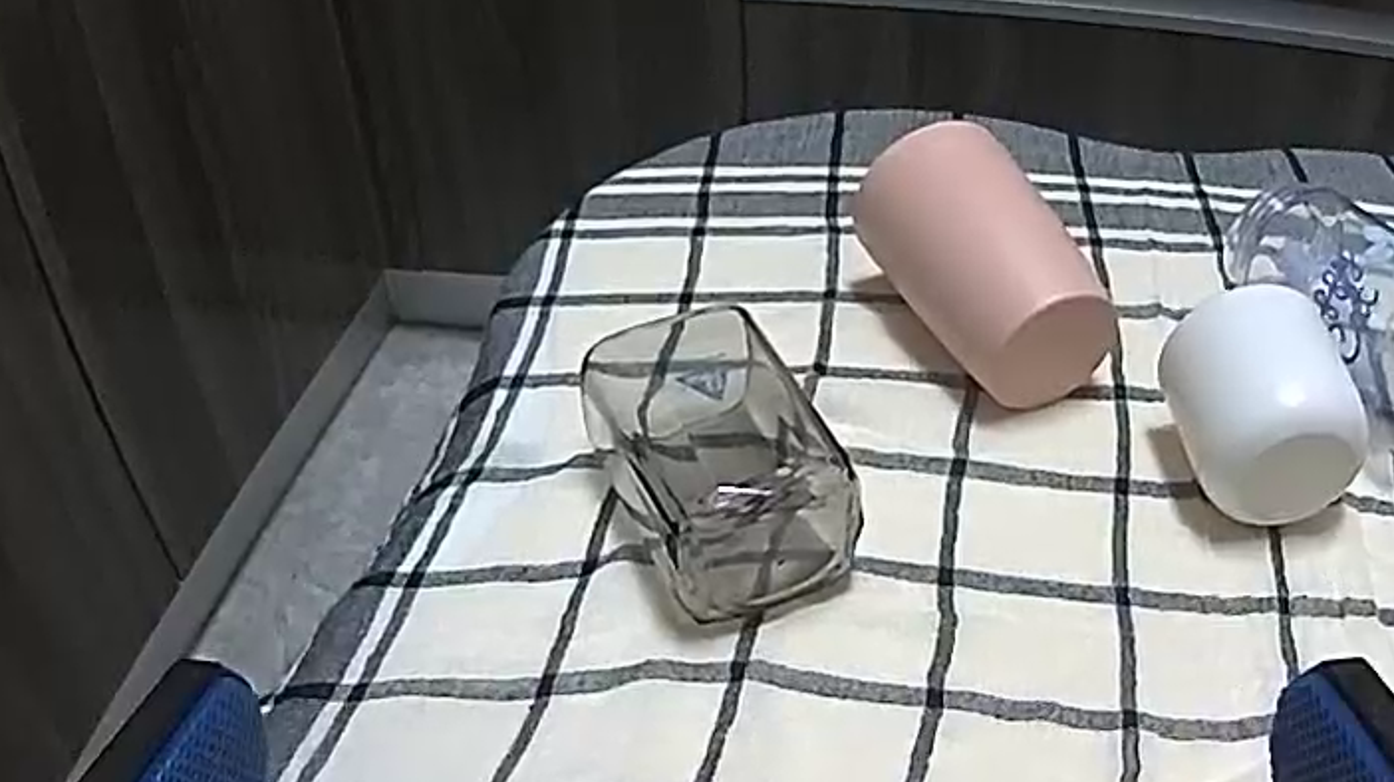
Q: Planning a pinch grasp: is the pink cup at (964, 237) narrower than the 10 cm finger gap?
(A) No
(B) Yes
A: B
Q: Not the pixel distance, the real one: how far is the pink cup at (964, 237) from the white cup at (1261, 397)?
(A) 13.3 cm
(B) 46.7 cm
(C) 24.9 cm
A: A
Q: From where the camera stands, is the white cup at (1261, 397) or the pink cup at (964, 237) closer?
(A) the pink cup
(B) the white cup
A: B
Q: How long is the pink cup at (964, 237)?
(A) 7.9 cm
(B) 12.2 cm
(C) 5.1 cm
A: B
